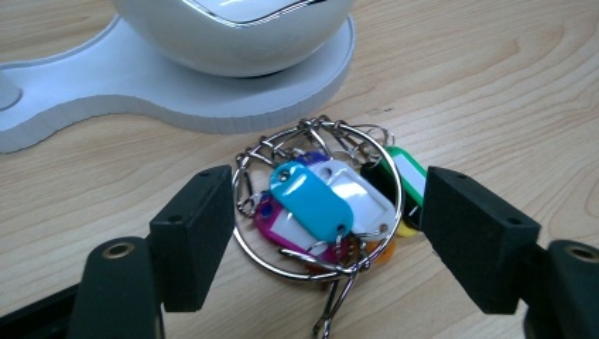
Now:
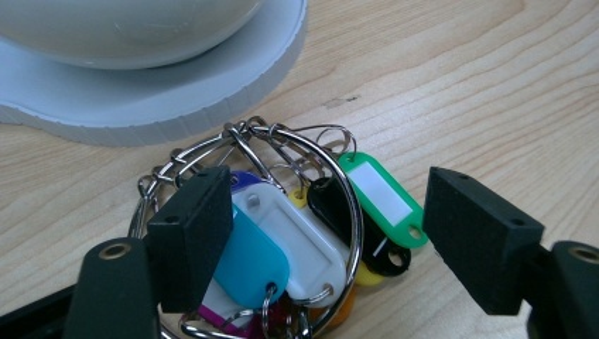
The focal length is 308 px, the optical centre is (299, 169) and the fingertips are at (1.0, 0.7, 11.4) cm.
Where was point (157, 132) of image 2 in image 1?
[247, 123]
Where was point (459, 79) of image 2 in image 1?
[469, 100]
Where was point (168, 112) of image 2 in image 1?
[258, 109]
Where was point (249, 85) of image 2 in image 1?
[315, 94]
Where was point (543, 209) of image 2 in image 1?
[532, 195]
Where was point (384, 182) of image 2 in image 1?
[415, 169]
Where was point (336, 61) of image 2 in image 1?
[375, 82]
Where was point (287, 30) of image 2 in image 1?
[341, 57]
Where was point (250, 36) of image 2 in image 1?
[316, 59]
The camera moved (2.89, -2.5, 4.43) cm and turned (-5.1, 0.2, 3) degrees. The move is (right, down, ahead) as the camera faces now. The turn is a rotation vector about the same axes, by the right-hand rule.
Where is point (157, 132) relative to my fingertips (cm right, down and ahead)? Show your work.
In image 1: (247, 123)
Lens distortion: small
With the camera's turn undone = (247, 123) rotated by (5.1, -0.2, -3) degrees = (242, 97)
Shift in x = 242 − 157 = 85 px
Pixels from centre = 242 − 299 = -57 px
Depth = (focal length × move right − pixels from centre × move ahead) / shift = (308 × 2.89 − (-57) × 4.43) / 85 = (890.12 − (-252.51)) / 85 = 1142.63 / 85 = 13.4 cm
Right of the camera = (x − centre x) × depth / focal length = (157 − 299) × 13.4 / 308 = -6.2 cm
Down from the camera = (y − centre y) × depth / focal length = (132 − 169) × 13.4 / 308 = -1.6 cm
From the fingertips = (right, down, depth) − fingertips = (-6.2, -1.6, 13.4) − (1.0, 0.7, 11.4) = (-7.2, -2.3, 2.0) cm
Between the fingers? no
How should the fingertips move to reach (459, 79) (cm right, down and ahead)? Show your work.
In image 1: (469, 100)
Lens distortion: small, but the shift is too small to rely on once the turn is undone
Estimated depth ≈ 15.8 cm
Right of the camera = (x − centre x) × depth / focal length = (459 − 299) × 15.8 / 308 = 8.2 cm
Down from the camera = (y − centre y) × depth / focal length = (79 − 169) × 15.8 / 308 = -4.6 cm
From the fingertips = (right, down, depth) − fingertips = (8.2, -4.6, 15.8) − (1.0, 0.7, 11.4) = (7.2, -5.3, 4.4) cm
Between the fingers? no
